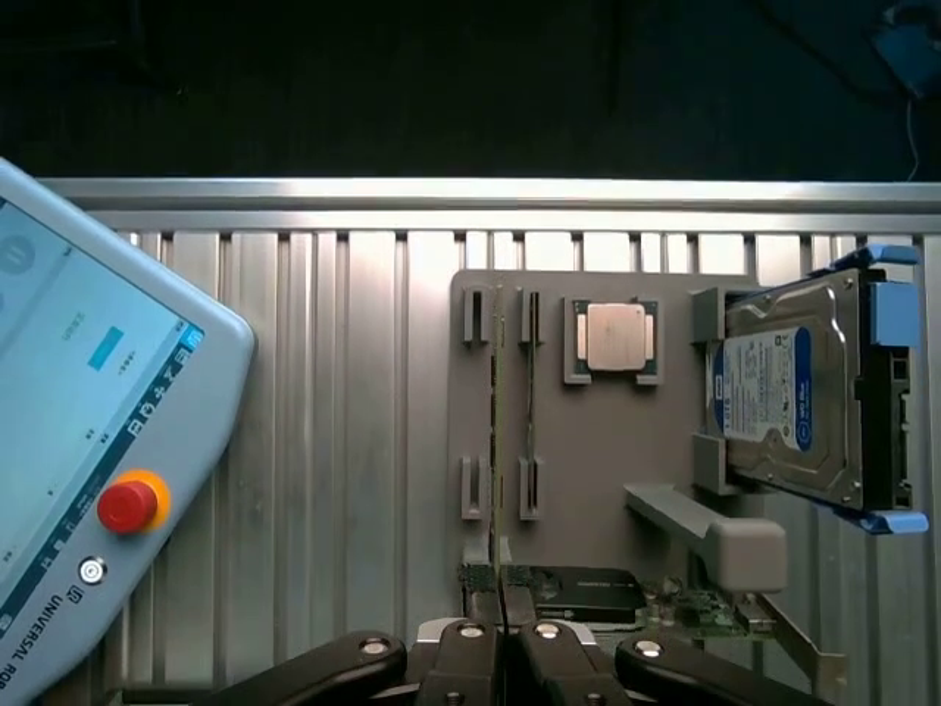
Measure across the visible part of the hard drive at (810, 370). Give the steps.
Real span ≈ 10.2 cm
Edge pixels: (806, 495), (814, 276)
Span in pixels = √((814 − 806)² + (495 − 276)²) = 219 px
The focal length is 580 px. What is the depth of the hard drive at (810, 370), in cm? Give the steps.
Depth = focal length × real span / span in pixels = 580 × 10.2 / 219 = 27.0 cm
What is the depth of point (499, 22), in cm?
126.2
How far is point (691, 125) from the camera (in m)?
1.26
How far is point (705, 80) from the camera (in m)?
1.27
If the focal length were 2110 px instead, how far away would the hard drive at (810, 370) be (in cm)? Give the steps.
Depth = focal length × real span / span in pixels = 2110 × 10.2 / 219 = 98.3 cm
